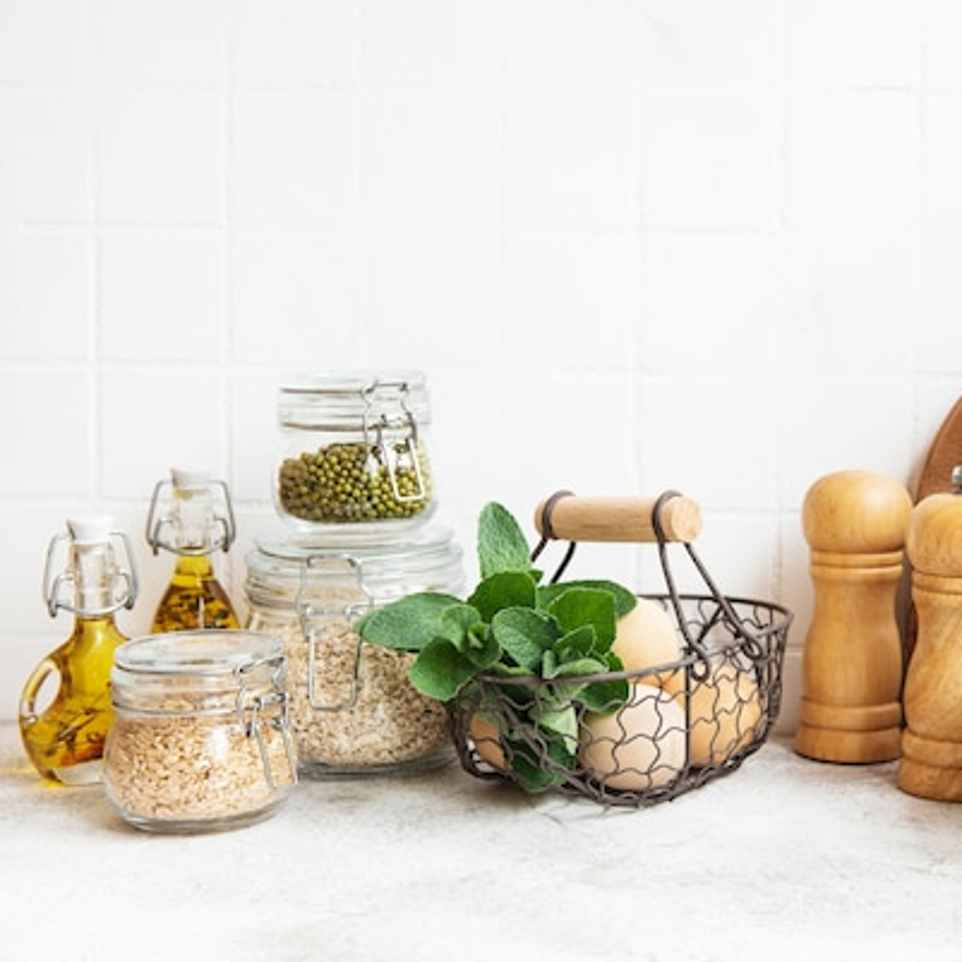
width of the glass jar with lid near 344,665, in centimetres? I'd say 12 centimetres.
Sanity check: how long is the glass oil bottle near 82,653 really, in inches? It comes to about 6 inches.
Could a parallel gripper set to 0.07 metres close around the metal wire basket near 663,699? no
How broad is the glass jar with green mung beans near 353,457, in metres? Roughly 0.09 metres.
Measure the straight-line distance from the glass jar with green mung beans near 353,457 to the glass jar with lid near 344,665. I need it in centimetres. I get 11 centimetres.
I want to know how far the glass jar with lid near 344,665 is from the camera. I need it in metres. It's 1.33 metres away.
